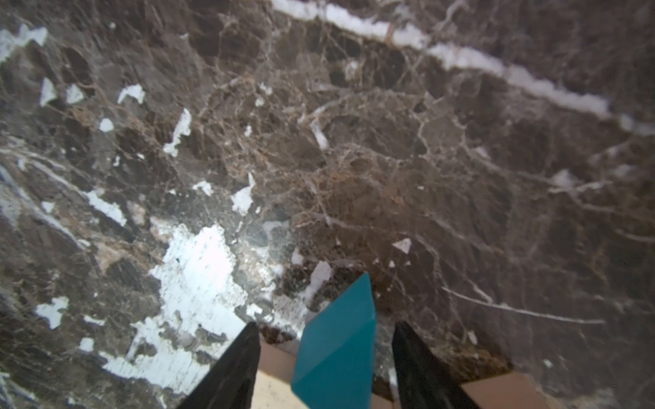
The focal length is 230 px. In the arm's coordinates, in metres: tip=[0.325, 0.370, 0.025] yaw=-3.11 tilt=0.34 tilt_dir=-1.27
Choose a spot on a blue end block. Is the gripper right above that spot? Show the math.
Blue end block: at (333, 371)
Where the gripper would land: (326, 336)
Offset right in the picture: about 0.004 m
Offset up in the picture: about 0.000 m
Picture right, in the arm's axes = (cos(yaw), sin(yaw)) = (cos(-3.11), sin(-3.11)) = (-1.000, -0.032)
Picture up, in the arm's axes = (-sin(yaw), cos(yaw)) = (0.032, -1.000)
Move = offset right * picture right + offset up * picture up = 0.004 * (-1.000, -0.032) + 0.000 * (0.032, -1.000) = (-0.004, 0.000) m
Target = tip + move = (0.325, 0.370) + (-0.004, 0.000) = (0.321, 0.370) m
Length of the move = sqrt((-0.004)^2 + 0.000^2) = 0.004 m
Lined up (within 0.02 m)? 0.004 < 0.02, so yes
